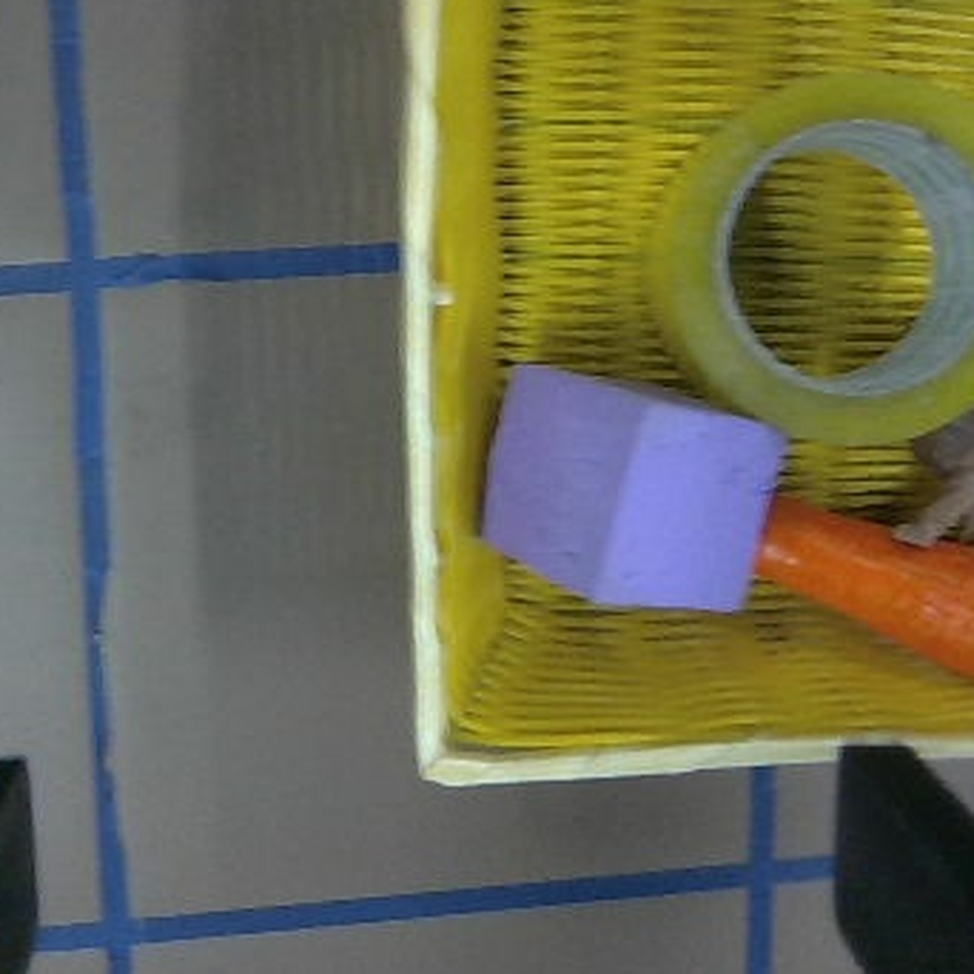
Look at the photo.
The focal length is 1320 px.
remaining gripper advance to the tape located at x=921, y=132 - 24.0 centimeters
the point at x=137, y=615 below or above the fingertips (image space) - above
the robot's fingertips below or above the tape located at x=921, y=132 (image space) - below
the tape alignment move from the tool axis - right by 16.0 centimeters / up by 8.5 centimeters
